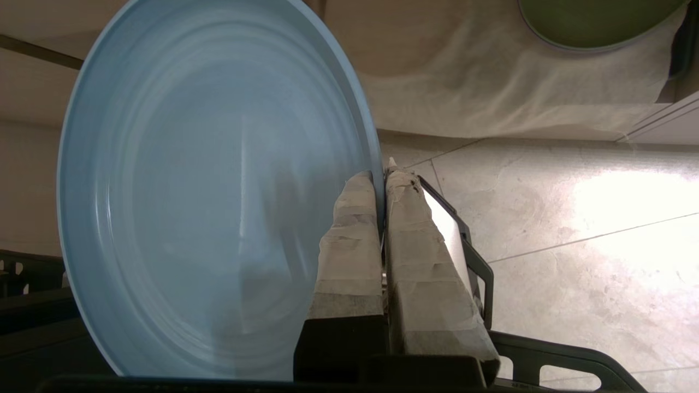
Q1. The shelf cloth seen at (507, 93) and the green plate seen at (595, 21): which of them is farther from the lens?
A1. The shelf cloth.

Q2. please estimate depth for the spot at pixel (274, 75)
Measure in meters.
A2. Roughly 0.167 m.

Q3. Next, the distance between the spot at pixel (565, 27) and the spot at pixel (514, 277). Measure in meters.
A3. Roughly 0.668 m.

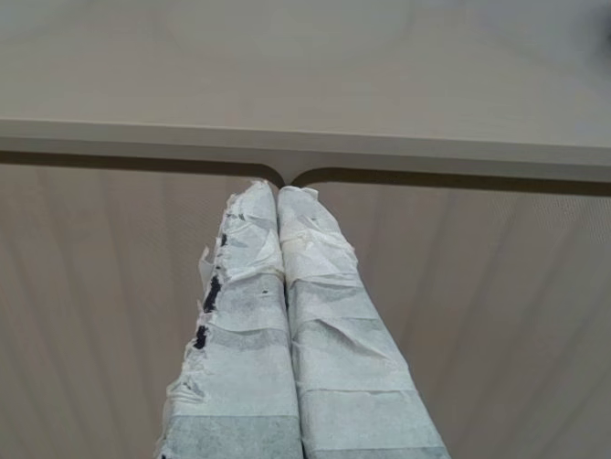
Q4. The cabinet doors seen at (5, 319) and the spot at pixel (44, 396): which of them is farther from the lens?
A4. The spot at pixel (44, 396).

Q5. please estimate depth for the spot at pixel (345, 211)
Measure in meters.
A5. Roughly 0.427 m.

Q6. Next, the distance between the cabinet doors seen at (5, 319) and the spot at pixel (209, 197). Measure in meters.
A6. Roughly 0.263 m.

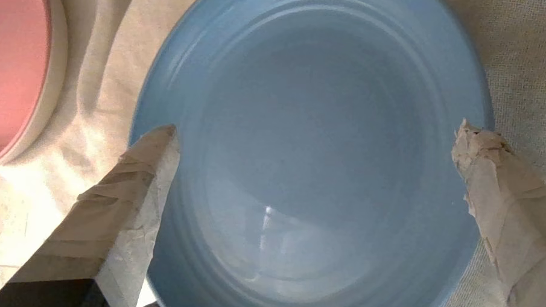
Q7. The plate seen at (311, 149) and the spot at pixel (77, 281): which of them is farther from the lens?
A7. The plate seen at (311, 149).

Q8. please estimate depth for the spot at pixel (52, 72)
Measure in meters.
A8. Roughly 0.303 m.

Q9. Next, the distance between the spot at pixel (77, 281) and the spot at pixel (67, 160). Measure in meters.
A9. Roughly 0.255 m.

